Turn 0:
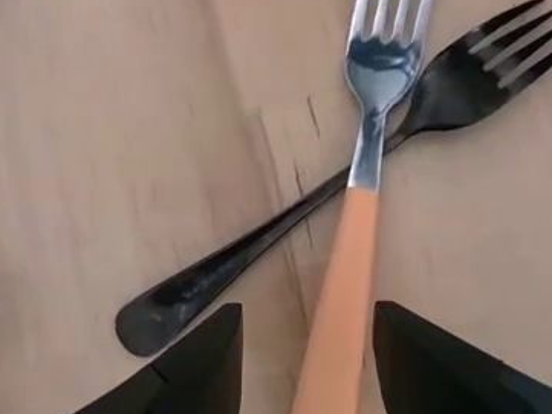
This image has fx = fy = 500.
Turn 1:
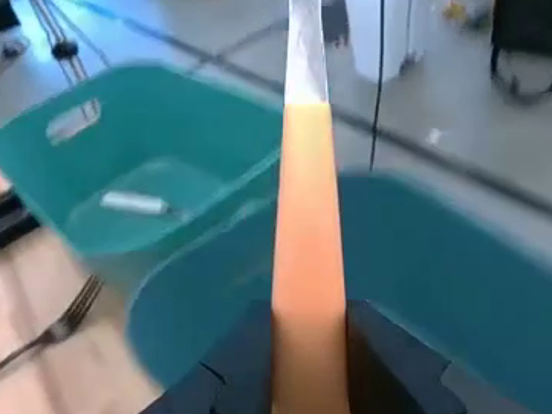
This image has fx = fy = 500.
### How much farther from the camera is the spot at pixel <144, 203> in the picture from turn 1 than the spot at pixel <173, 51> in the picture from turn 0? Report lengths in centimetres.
34.0 cm.

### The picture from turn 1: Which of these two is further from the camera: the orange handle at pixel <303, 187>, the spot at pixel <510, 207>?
The spot at pixel <510, 207>.

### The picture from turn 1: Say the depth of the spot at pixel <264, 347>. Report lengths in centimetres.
8.0 cm.

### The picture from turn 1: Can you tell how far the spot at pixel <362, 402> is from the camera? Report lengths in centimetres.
8.9 cm.

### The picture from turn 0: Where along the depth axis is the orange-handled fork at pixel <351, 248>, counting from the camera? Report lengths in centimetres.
14.6 cm.

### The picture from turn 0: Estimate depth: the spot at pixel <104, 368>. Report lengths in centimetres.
15.0 cm.

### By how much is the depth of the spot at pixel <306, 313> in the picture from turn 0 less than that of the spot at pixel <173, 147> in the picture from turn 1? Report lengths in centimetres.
39.9 cm.

